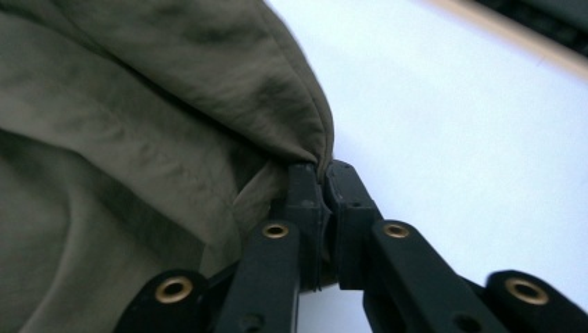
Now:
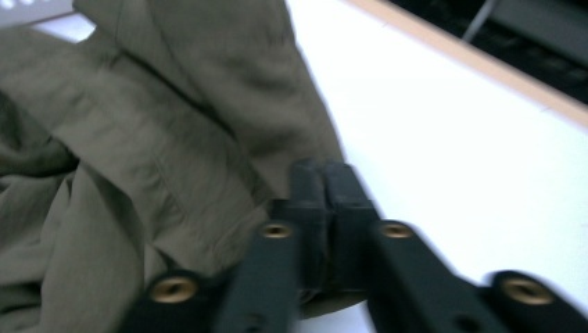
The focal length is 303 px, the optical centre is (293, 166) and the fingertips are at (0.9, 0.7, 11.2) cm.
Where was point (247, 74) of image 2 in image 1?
[191, 22]
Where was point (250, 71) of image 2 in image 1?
[193, 18]
